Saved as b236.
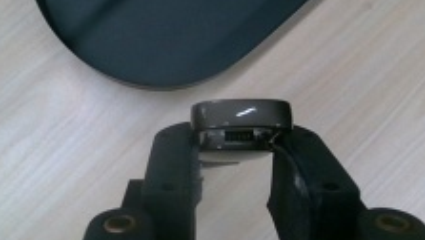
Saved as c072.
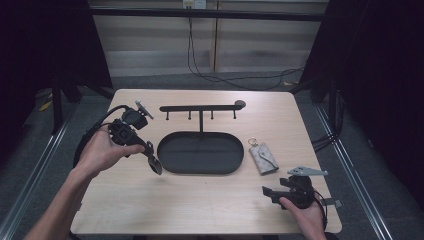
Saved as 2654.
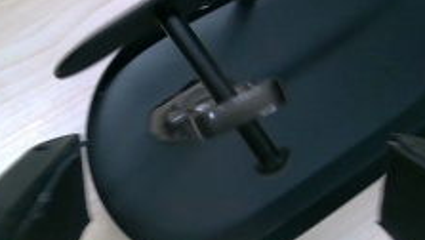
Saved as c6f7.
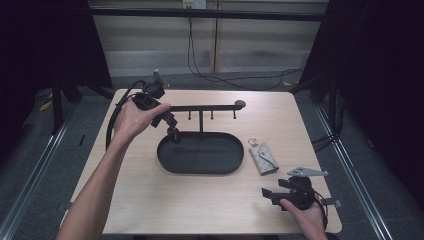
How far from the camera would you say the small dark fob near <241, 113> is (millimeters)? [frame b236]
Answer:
121 mm
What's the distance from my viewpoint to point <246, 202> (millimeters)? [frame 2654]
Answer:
272 mm
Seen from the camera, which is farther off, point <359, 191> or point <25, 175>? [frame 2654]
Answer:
Point <359, 191>
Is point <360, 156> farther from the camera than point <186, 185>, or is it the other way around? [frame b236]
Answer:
Point <360, 156>
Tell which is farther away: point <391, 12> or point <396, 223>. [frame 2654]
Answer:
Point <391, 12>
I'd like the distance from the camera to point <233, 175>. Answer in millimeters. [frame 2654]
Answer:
271 mm
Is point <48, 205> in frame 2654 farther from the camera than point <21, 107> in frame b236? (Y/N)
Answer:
N
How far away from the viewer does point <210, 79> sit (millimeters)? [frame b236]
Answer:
255 mm
